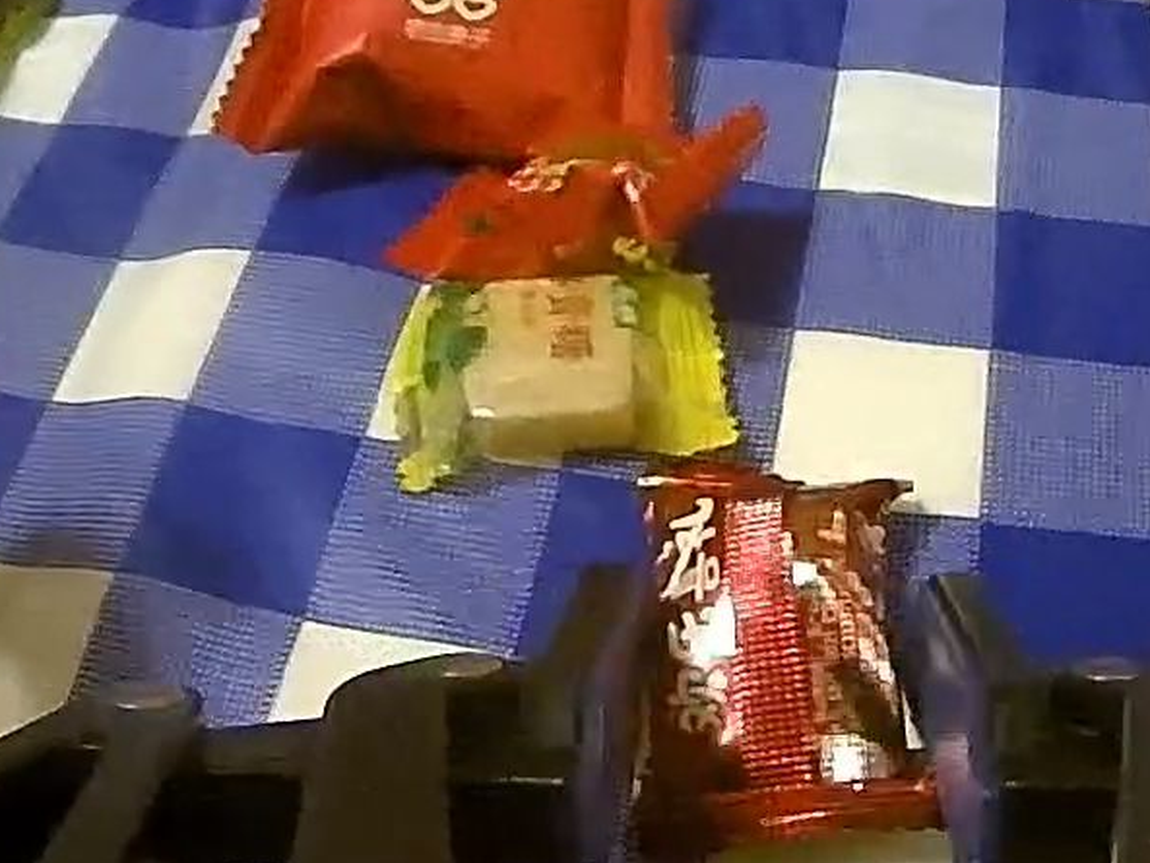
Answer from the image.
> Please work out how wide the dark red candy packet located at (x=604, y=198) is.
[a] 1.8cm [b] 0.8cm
[a] 1.8cm
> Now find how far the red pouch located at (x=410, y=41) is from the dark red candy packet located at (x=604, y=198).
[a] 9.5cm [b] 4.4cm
[b] 4.4cm
